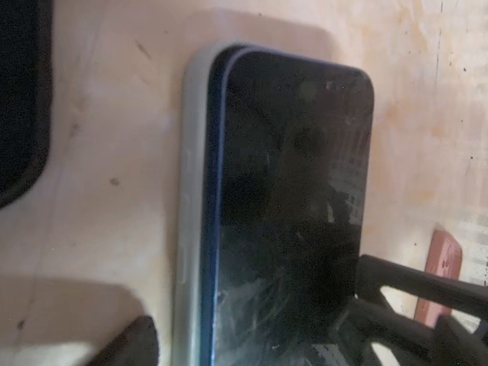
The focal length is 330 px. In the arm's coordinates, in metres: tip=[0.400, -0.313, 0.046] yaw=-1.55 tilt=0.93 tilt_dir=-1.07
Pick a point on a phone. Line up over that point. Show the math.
Phone: at (278, 112)
Spot straight below the gripper: (242, 311)
Offset right in the image ≈ 0.013 m
Offset up in the image ≈ 0.061 m
Image right, in the arm's axes = (cos(yaw), sin(yaw)) = (cos(-1.55), sin(-1.55)) = (0.021, -1.000)
Image up, in the arm's axes = (-sin(yaw), cos(yaw)) = (1.000, 0.021)
Move = offset right × image right + offset up × image up = 0.013 × (0.021, -1.000) + 0.061 × (1.000, 0.021) = (0.061, -0.012) m
Goal = tip + move = (0.400, -0.313) + (0.061, -0.012) = (0.461, -0.325) m
Distance to move = √(0.061² + (-0.012)²) = 0.062 m
Lined up before the move (within 0.02 m)? 0.062 ≥ 0.02, so no
